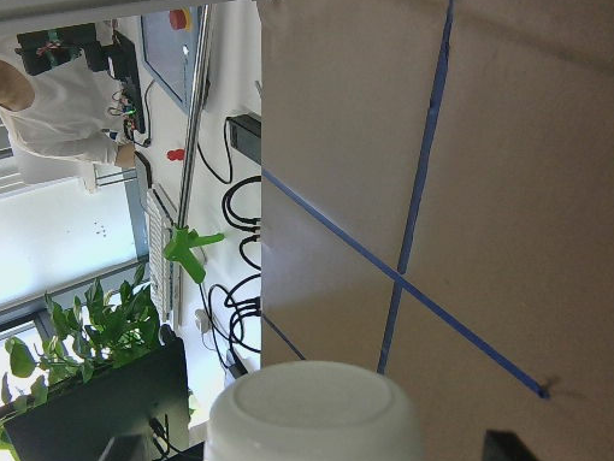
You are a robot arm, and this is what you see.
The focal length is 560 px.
Query: Give the depth of the white IKEA cup at column 312, row 448 relative to the camera. Report lengths in cm. Number only.
Result: 13.3
Query: What vertical correction in the tool frame aligns the tool tip with the white IKEA cup at column 312, row 448, in cm?
Result: 1.3 up
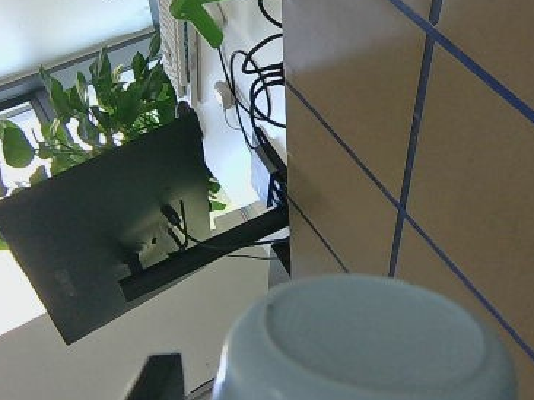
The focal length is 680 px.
Query: Give the depth of the white IKEA cup at column 355, row 372 relative to the camera. Report lengths in cm. Number only.
Result: 11.9
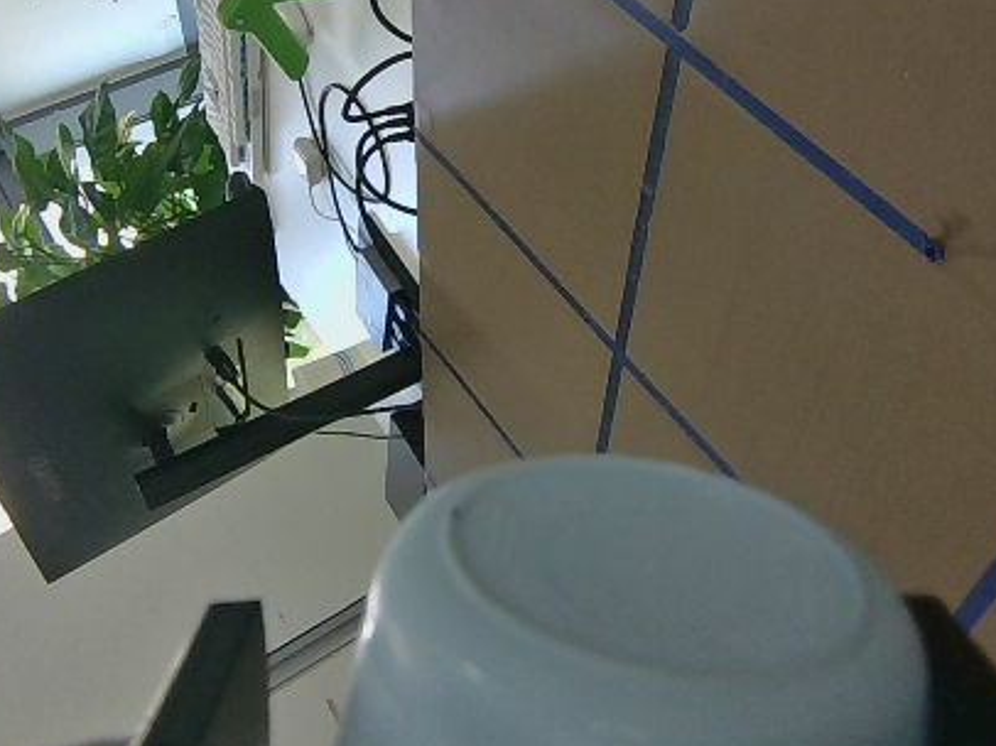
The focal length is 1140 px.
Query: Give the depth of the white IKEA cup at column 604, row 631 relative to the camera. Report lengths in cm. Number only.
Result: 10.7
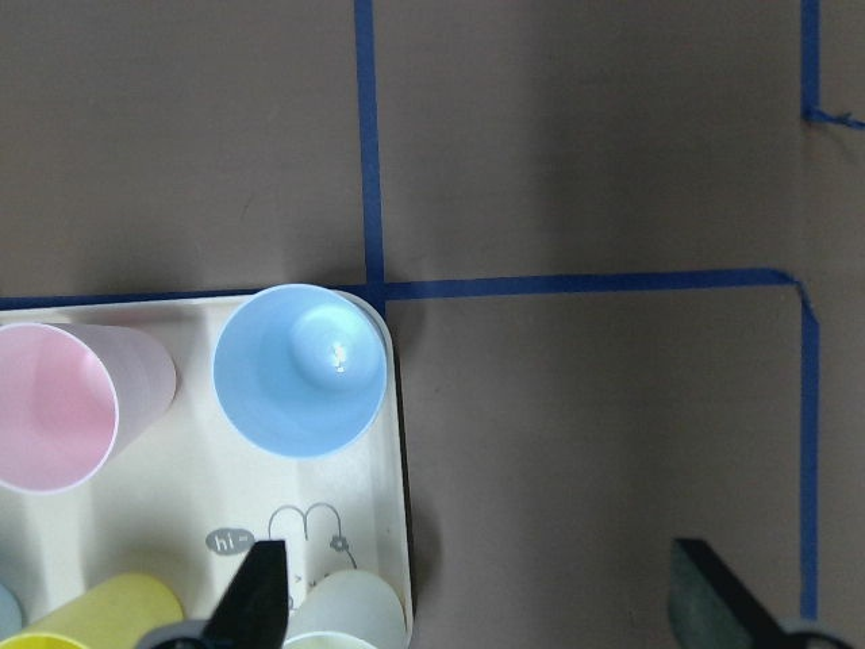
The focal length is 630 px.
Query: Give the depth of the cup at column 83, row 386 relative to the camera. Report lengths in cm. Number only.
Result: 32.5
